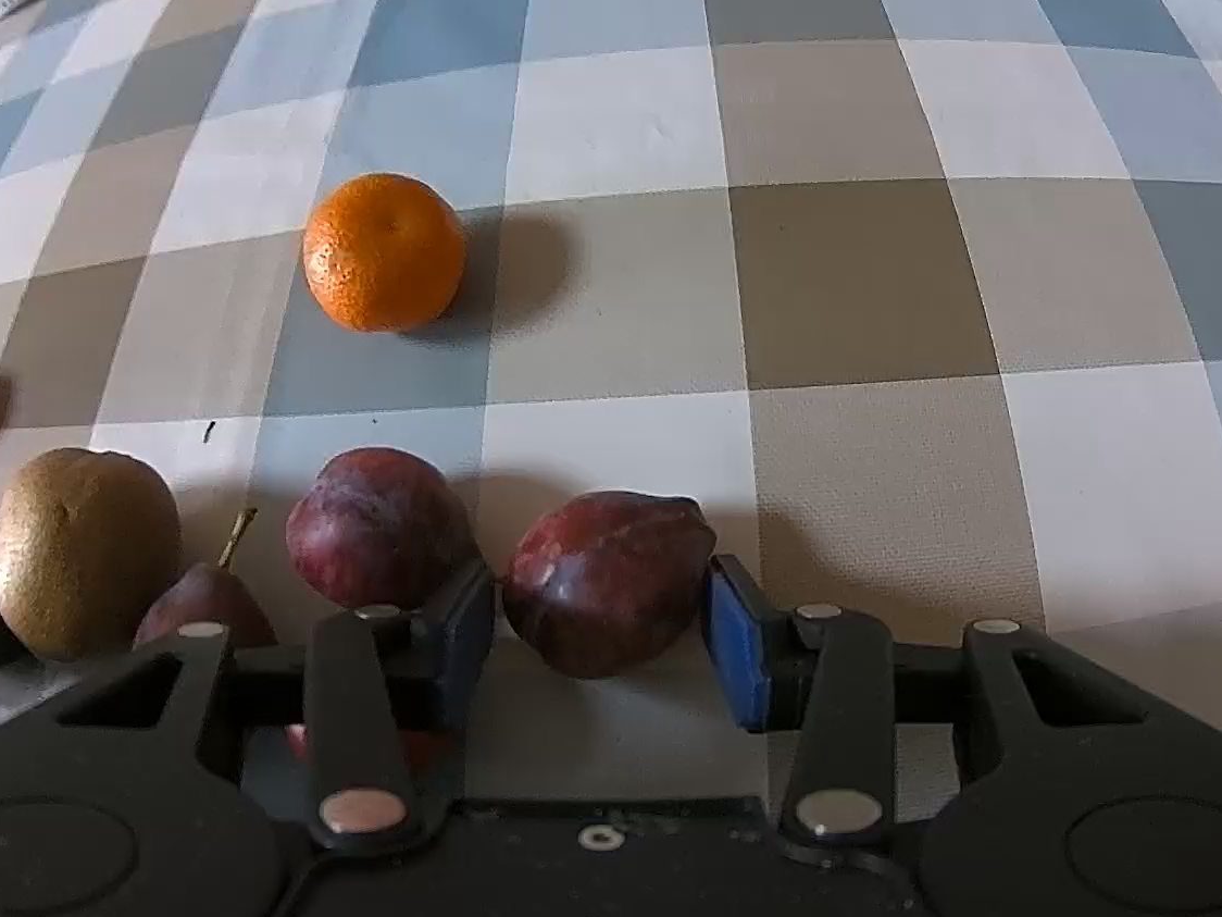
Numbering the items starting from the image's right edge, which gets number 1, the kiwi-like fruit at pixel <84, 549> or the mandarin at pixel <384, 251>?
The mandarin
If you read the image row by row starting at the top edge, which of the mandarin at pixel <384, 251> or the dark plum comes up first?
The mandarin
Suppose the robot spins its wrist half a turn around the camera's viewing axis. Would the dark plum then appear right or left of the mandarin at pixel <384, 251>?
Left
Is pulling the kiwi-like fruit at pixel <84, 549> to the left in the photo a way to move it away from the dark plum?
Yes
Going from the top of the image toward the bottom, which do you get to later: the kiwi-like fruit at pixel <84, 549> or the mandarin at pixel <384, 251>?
The kiwi-like fruit
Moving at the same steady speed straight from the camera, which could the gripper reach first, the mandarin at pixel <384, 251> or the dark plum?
The dark plum
